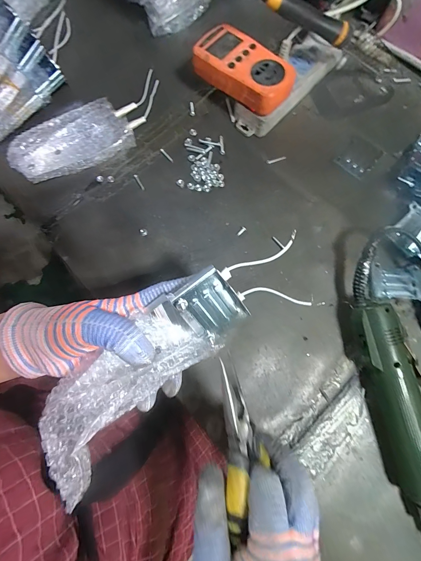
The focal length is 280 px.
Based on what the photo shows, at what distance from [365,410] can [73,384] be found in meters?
0.29

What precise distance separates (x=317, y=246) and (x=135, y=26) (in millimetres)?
456

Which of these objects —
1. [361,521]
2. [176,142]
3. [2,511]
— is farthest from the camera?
[176,142]

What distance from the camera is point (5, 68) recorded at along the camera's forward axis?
32.9 centimetres

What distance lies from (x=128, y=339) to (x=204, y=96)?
37.0cm

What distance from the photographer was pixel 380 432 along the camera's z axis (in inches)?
12.28

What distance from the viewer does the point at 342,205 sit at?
36.2 cm

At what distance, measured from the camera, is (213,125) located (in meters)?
0.38

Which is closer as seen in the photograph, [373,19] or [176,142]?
[176,142]

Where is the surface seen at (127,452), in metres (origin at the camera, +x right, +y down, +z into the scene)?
(-0.095, 0.193, 0.338)

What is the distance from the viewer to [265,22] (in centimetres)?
39.9

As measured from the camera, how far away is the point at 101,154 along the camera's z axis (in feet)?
1.20

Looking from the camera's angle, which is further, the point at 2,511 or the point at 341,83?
the point at 341,83

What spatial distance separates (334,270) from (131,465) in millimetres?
324

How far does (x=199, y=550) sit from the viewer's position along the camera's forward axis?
0.20 metres

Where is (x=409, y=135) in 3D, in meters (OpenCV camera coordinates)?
(0.279, -0.206, 0.377)

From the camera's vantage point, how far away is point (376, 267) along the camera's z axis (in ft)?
1.11

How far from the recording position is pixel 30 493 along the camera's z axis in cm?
20.8

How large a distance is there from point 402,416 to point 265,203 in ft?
0.89

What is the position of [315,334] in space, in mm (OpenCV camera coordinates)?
(120, 59, 329)

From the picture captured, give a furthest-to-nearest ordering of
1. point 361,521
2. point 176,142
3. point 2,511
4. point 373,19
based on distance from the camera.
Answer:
point 373,19, point 176,142, point 361,521, point 2,511

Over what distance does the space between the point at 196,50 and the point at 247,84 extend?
84 millimetres

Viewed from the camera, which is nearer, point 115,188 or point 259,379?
point 259,379
